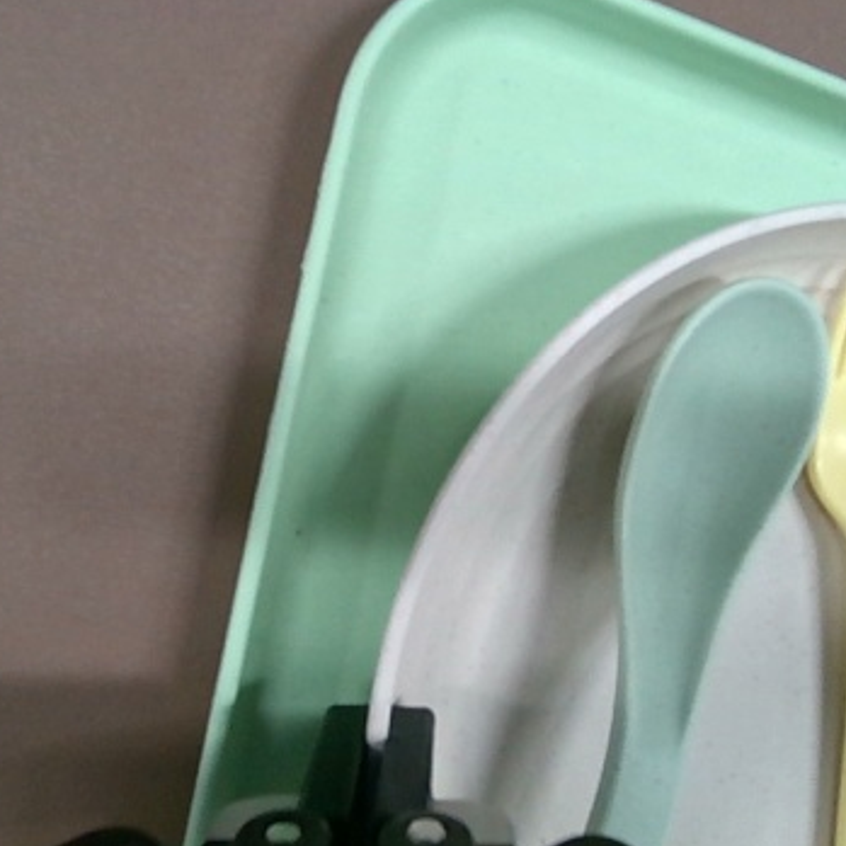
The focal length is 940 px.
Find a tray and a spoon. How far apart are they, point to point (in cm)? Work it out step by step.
Tray: at (544, 129), depth ≈ 17.5 cm
Spoon: at (723, 432), depth ≈ 16.0 cm
Offset across the image ≈ 6.4 cm
Depth offset = 17.5 − 16.0 = 1.5 cm
Total distance = √(offset across the image² + depth offset²) = √(6.4² + 1.5²) = 6.6 cm
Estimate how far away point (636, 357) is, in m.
0.158
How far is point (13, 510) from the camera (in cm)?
15.4
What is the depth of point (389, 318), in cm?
16.9
